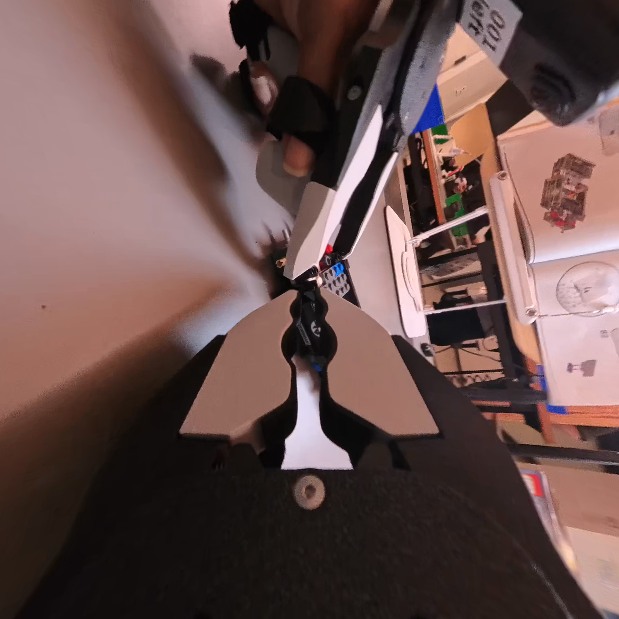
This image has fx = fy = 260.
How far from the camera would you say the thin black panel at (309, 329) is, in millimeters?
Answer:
Roughly 164 mm
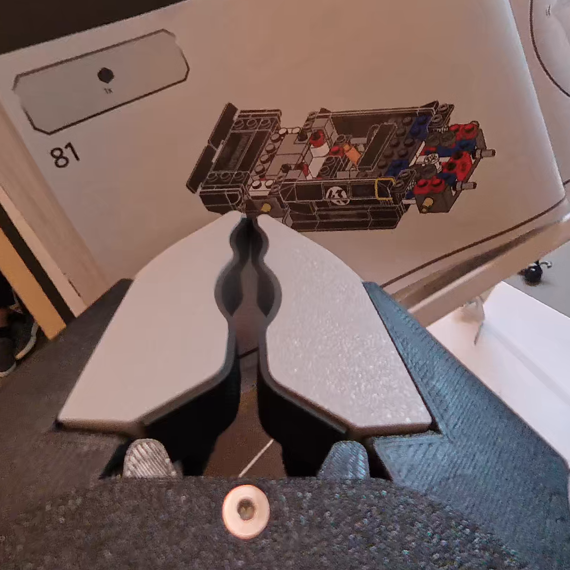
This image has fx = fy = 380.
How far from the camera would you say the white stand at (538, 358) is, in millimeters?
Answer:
Roughly 298 mm
